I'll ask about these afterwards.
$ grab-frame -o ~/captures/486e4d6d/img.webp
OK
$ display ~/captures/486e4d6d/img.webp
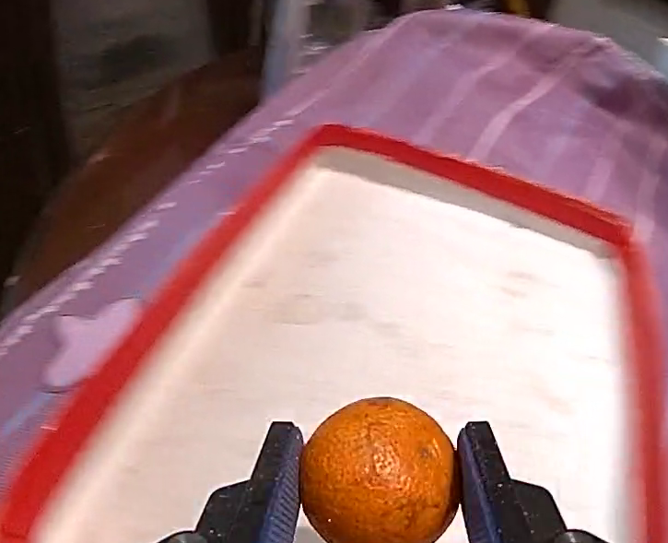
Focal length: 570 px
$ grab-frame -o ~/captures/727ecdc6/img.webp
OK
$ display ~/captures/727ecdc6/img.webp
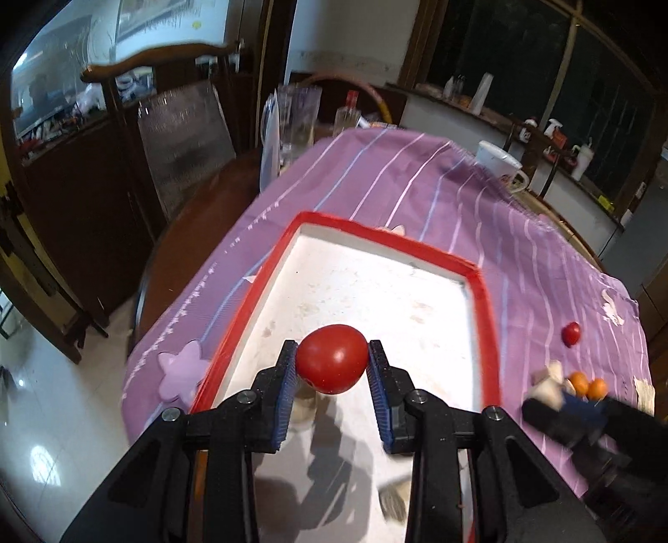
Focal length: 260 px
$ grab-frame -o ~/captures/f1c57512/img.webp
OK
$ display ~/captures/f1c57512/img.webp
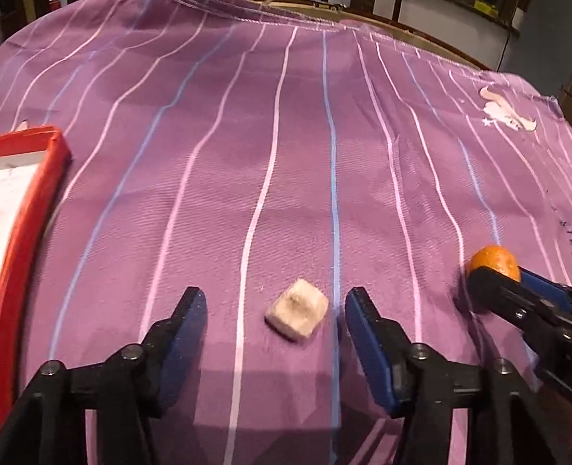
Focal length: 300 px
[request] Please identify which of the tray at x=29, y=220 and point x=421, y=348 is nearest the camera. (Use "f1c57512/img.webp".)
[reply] point x=421, y=348
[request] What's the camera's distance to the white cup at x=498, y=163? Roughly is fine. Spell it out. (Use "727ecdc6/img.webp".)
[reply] thirty-eight centimetres
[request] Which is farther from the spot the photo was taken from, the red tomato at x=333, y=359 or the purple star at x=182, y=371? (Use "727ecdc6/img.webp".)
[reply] the purple star
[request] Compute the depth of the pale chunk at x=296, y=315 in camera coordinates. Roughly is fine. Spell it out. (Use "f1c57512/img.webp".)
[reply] eleven centimetres
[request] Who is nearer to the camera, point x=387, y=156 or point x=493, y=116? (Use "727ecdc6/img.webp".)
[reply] point x=387, y=156
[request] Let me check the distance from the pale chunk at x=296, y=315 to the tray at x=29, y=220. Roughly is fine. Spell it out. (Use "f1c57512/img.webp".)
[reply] fourteen centimetres
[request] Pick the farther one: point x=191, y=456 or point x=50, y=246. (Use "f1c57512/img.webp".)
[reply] point x=50, y=246
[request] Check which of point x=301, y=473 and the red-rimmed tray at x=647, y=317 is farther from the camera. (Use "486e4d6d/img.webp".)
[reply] the red-rimmed tray at x=647, y=317
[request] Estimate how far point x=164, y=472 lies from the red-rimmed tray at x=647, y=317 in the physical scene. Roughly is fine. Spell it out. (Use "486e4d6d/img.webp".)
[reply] twenty-three centimetres
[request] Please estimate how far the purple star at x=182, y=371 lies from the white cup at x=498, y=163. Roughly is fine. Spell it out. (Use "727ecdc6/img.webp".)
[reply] fifty-eight centimetres
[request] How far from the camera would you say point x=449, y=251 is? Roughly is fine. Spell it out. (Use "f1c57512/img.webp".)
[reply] sixteen centimetres
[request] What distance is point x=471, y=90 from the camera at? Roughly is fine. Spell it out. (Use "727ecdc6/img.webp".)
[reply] one hundred six centimetres
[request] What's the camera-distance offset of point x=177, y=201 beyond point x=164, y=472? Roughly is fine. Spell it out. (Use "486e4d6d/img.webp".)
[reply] fourteen centimetres
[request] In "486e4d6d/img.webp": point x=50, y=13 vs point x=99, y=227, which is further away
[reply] point x=50, y=13
